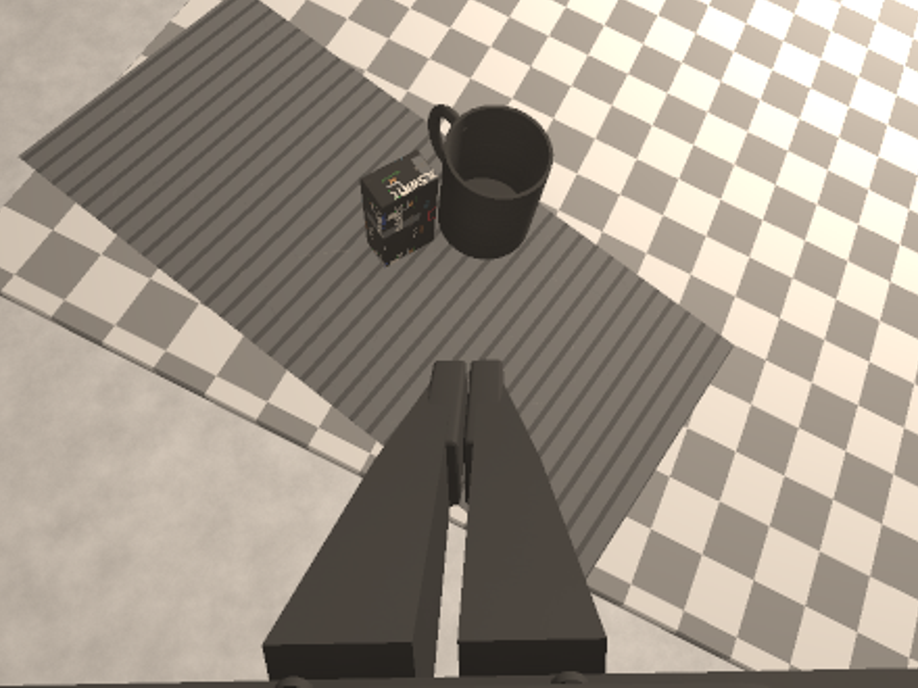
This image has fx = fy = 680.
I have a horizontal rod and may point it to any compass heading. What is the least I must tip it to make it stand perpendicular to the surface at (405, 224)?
0 deg.
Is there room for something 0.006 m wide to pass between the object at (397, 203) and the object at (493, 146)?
Yes.
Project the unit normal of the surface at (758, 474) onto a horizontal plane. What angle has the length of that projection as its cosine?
90 deg.
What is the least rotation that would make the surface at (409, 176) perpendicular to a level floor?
89 deg.
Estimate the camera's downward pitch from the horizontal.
72 deg.
